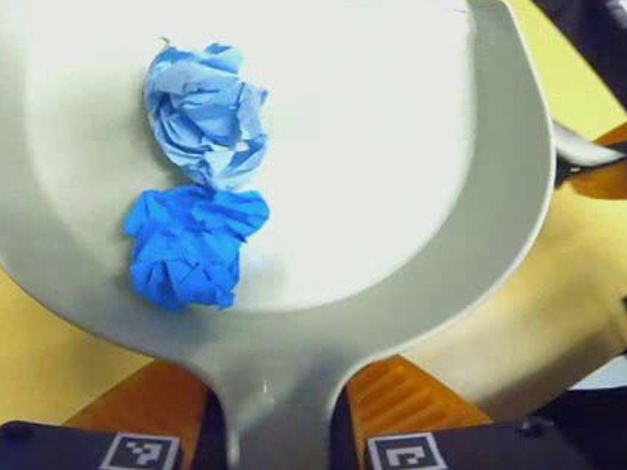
Q: I'd like the distance from the camera to the point at (291,144). Tell me briefly.
A: 16 cm.
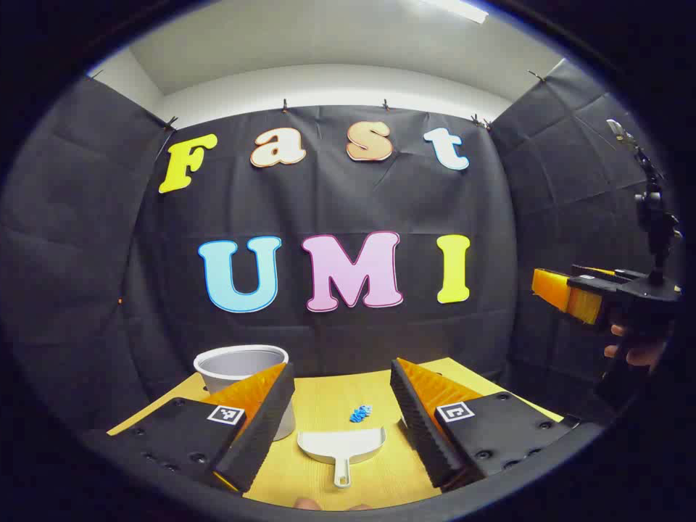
Q: I'd like the distance from the camera to the point at (230,295). Tell me briefly.
A: 57 cm.
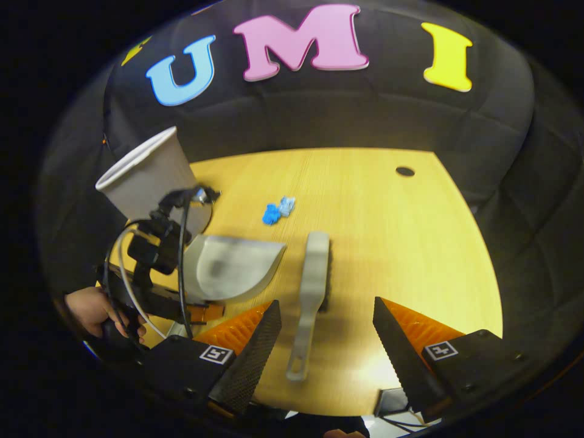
Q: I'd like the distance from the camera to the dustpan near (232,267). Tell me briefly.
A: 32 cm.
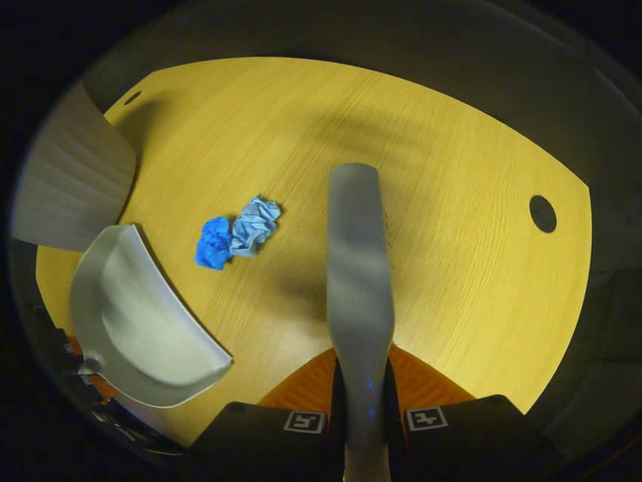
Q: I'd like the distance from the camera to the point at (381,151). Tell me briefly.
A: 22 cm.
